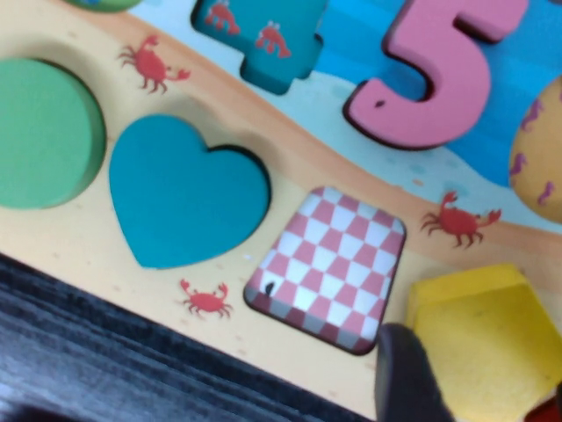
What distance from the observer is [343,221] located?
0.336 ft

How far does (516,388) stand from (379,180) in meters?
0.044

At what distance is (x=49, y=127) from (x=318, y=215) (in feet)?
0.168

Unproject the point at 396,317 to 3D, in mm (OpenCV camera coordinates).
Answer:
(23, 19, 101)

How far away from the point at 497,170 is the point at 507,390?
40mm

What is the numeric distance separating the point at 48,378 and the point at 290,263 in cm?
6.1

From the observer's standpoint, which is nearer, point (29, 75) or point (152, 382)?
point (29, 75)

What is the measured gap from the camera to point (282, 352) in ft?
0.339

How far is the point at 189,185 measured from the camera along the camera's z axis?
0.309 feet

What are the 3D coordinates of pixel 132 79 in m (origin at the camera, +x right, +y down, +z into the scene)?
(-0.026, -0.025, 0.098)

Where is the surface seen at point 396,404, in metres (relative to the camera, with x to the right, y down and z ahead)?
(0.018, 0.028, 0.080)

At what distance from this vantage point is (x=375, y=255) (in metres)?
0.103

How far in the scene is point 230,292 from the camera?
0.334 feet

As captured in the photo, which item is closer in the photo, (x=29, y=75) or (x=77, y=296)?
(x=29, y=75)

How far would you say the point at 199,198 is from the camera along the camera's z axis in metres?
0.095

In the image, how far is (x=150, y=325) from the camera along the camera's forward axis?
0.380ft

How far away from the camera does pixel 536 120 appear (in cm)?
10.0

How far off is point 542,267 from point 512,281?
0.44 inches

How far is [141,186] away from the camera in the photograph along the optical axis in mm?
95
